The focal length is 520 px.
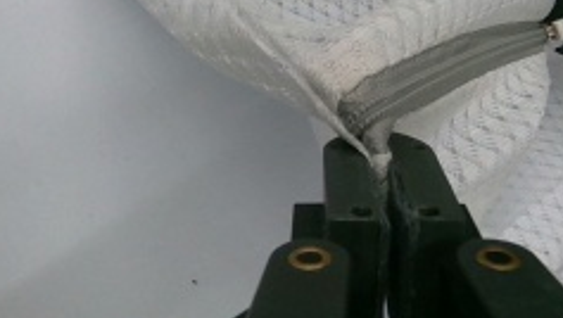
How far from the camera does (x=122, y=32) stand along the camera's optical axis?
0.714ft

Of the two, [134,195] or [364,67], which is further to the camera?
[134,195]

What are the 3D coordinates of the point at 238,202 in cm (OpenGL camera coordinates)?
(-1.4, -1.5, -18.0)

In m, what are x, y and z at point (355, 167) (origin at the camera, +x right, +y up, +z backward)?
(0.014, -0.002, -0.094)

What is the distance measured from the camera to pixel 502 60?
0.168 metres

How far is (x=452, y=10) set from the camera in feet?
0.496

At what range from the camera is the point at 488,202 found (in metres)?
0.177

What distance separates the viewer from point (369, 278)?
0.080 metres

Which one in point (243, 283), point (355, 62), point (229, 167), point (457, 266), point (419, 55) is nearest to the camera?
point (457, 266)

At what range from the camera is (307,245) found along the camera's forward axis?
0.075 m

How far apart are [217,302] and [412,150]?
3.57 inches

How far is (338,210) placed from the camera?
3.18 inches

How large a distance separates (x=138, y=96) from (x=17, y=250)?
0.068 m

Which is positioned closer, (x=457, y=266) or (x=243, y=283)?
(x=457, y=266)

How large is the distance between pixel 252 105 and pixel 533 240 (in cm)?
11.4

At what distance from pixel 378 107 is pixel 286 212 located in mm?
75

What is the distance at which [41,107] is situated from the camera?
0.195 m

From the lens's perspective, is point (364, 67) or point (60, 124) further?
point (60, 124)

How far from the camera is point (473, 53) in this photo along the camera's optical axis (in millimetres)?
160

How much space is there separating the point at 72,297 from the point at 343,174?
107 mm

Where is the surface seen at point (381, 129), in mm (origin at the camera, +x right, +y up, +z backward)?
(22, 6, -110)

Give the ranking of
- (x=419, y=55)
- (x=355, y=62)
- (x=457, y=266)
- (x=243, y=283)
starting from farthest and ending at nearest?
(x=243, y=283) → (x=419, y=55) → (x=355, y=62) → (x=457, y=266)

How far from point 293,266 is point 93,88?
155mm
